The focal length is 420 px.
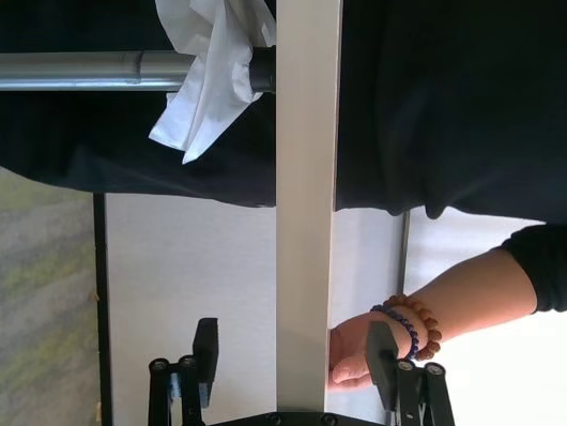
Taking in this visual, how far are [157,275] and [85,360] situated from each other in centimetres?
36.3

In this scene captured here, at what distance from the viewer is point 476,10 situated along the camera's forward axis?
0.40 meters

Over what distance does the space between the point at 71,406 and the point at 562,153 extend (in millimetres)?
1435

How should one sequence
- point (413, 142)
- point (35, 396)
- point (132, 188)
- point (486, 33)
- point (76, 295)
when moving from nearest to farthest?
point (486, 33), point (413, 142), point (132, 188), point (35, 396), point (76, 295)

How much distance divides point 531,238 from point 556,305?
9.0 centimetres

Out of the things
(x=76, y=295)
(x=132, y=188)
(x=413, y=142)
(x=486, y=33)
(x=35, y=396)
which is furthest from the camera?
(x=76, y=295)

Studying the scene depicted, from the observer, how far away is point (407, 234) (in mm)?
1225

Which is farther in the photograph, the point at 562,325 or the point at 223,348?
the point at 223,348

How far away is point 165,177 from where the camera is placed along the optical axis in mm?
582

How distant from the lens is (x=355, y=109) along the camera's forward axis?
0.47 meters

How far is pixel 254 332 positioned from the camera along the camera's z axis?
4.408 feet

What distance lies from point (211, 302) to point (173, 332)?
0.17 m

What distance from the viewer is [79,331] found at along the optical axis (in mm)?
1300

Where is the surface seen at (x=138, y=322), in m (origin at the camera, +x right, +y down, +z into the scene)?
(-0.490, 0.371, 1.398)

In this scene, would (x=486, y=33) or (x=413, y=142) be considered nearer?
(x=486, y=33)

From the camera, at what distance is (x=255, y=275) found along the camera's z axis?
4.316ft

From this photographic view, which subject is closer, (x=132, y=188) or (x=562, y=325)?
(x=132, y=188)

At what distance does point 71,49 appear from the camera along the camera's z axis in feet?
1.78

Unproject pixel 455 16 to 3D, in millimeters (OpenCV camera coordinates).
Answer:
(163, -187, 409)

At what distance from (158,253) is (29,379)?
0.50 metres

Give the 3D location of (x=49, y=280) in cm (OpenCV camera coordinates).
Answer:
(-66.0, 19.2, 115.4)

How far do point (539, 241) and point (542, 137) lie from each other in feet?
0.68

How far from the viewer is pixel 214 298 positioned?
1.34 metres
